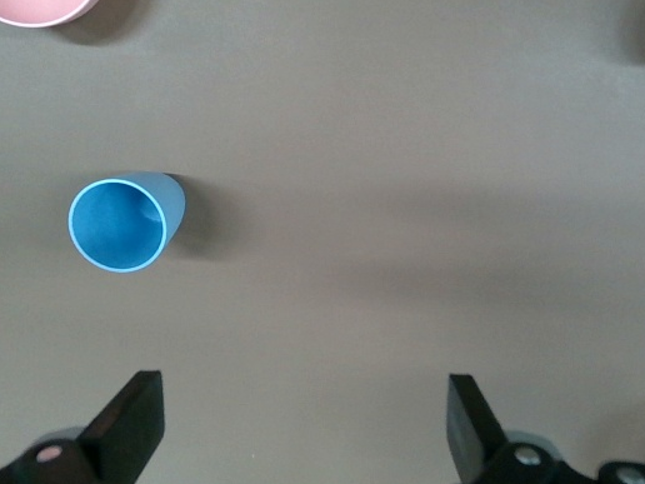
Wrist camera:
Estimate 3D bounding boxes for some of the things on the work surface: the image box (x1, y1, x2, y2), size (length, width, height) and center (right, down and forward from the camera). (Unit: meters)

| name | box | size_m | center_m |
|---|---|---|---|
| blue cup | [69, 173, 185, 273] | [0.081, 0.077, 0.102] | [-0.166, -0.027, 0.450] |

